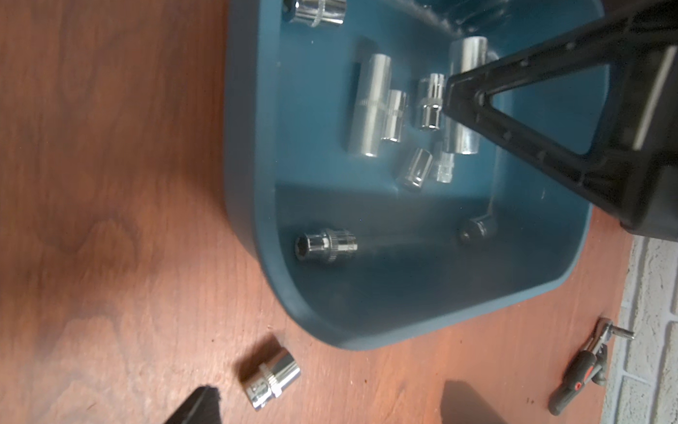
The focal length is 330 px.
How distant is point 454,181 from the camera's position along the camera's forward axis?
9.16 inches

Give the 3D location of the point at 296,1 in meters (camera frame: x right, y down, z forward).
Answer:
(-0.017, -0.081, 0.133)

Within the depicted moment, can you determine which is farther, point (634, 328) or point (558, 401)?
point (634, 328)

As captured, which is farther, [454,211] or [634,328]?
[634,328]

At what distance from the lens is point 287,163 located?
0.15 meters

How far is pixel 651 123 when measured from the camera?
0.10 metres

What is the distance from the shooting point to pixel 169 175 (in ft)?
0.42

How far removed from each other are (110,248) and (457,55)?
19.5 cm

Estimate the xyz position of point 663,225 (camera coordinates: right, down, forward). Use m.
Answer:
(0.103, 0.004, 0.104)

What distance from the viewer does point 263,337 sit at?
0.532 feet

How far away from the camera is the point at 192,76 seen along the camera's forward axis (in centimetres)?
12.8

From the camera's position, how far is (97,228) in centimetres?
11.6

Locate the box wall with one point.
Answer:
(247, 112)

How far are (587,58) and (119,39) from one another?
0.17m

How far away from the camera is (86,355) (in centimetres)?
12.0

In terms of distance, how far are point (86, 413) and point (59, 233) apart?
2.55 inches

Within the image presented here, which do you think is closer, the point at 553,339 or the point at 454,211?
the point at 454,211

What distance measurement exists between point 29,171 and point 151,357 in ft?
0.25
